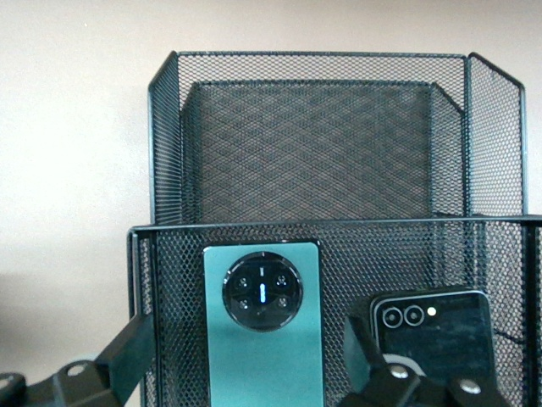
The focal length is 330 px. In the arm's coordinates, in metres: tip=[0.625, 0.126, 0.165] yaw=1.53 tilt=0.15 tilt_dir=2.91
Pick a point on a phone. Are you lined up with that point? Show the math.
Phone: pixel (262, 287)
Going straight down, the gripper lands at: (253, 304)
Error right in the picture ≈ 0.006 m
Error up in the picture ≈ 0.010 m
Picture right, in the arm's axes = (cos(yaw), sin(yaw)) = (cos(1.53), sin(1.53)) = (0.041, 0.999)
Picture up, in the arm's axes = (-sin(yaw), cos(yaw)) = (-0.999, 0.041)
Move = error right * picture right + error up * picture up = 0.006 * (0.041, 0.999) + 0.010 * (-0.999, 0.041) = (-0.010, 0.006) m
New position = tip + move = (0.625, 0.126) + (-0.010, 0.006) = (0.615, 0.132) m
Length of the move = sqrt((-0.010)^2 + 0.006^2) = 0.012 m
Lined up (within 0.02 m)? 0.012 < 0.02, so yes
